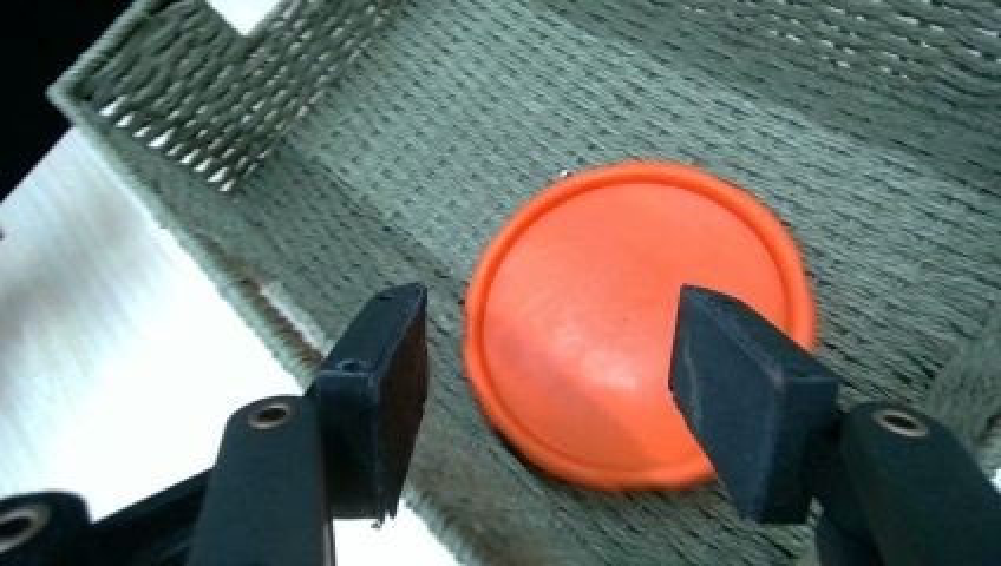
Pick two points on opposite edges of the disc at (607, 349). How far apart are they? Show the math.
Actual size ≈ 14.7 cm
Edges: (524, 453), (738, 189)
Size in pixels = √((738 − 524)² + (453 − 189)²) = 340 px
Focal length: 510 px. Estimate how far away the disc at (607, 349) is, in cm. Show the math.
Distance = focal length × actual size ÷ size in pixels = 510 × 14.7 ÷ 340 = 22.1 cm
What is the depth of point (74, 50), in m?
0.50
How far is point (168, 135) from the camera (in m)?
0.30
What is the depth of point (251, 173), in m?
0.35
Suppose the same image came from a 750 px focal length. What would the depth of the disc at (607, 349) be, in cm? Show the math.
Distance = focal length × actual size ÷ size in pixels = 750 × 14.7 ÷ 340 = 32.4 cm
